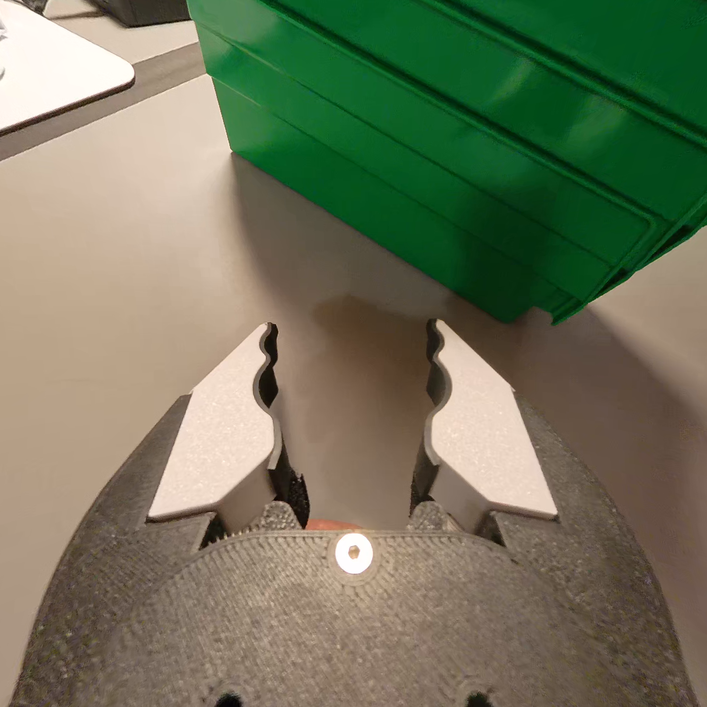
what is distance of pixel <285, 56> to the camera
I'd estimate 16.3 cm.
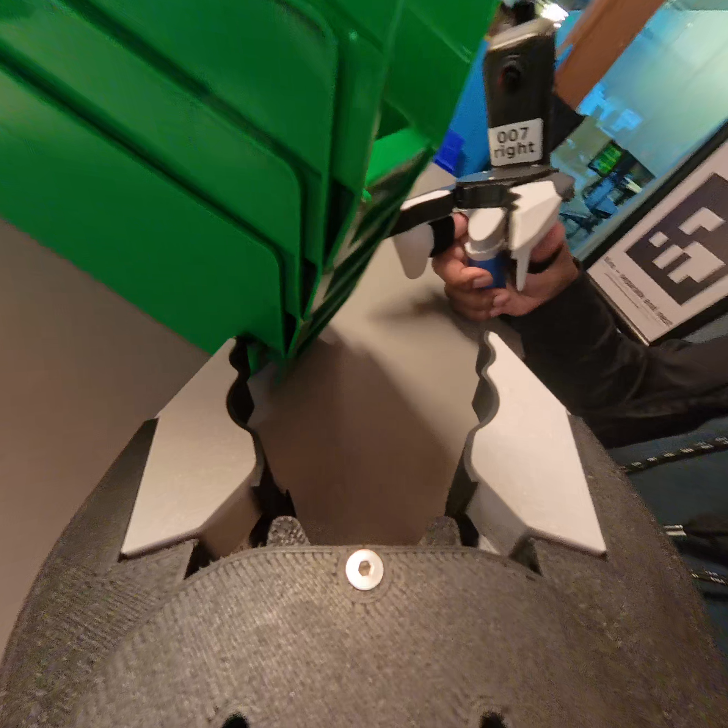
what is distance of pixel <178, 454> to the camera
I'd estimate 7.5 cm.
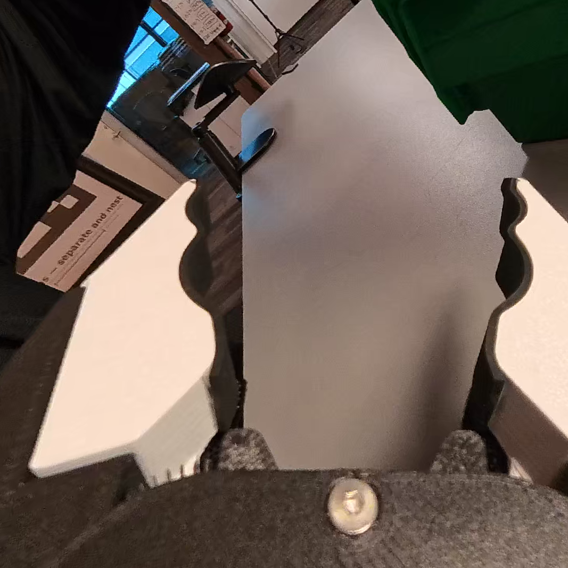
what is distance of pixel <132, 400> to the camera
I'd estimate 7.4 cm.
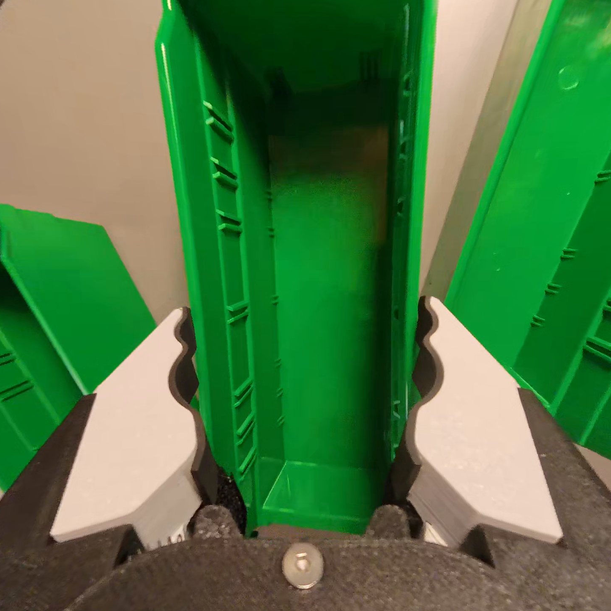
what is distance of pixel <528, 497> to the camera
I'd estimate 6.0 cm.
